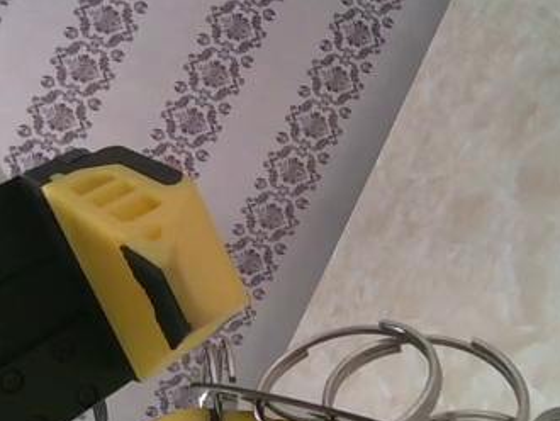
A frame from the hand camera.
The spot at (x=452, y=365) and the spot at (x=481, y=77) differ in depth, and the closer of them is the spot at (x=452, y=365).
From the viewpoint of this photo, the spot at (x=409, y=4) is 81.1 cm away.
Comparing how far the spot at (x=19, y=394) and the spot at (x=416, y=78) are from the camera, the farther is the spot at (x=416, y=78).
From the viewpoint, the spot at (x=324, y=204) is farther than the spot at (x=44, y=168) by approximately 63.3 cm.
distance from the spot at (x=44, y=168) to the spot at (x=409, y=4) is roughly 71.2 cm
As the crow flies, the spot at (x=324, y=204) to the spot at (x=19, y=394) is 65.0 cm.
